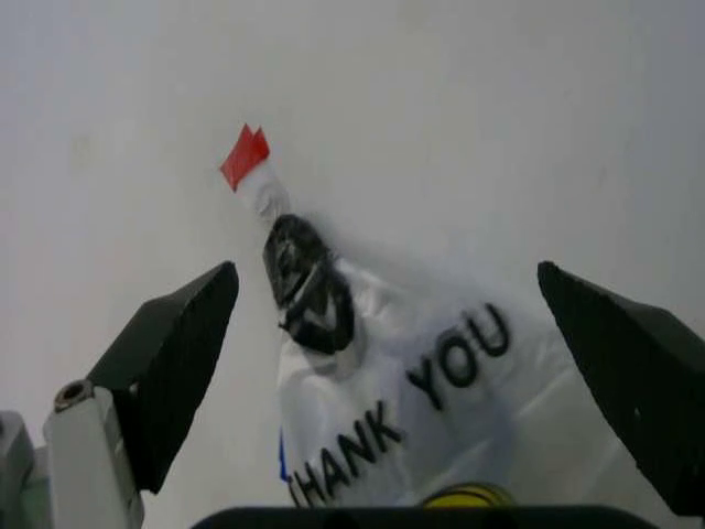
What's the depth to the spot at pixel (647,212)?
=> Depth: 9.4 in.
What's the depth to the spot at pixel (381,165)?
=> Depth: 12.0 in.
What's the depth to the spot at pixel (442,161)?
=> Depth: 11.2 in.
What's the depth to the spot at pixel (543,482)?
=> Depth: 9.8 in.
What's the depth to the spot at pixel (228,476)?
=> Depth: 17.9 in.
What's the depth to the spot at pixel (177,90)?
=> Depth: 15.1 in.
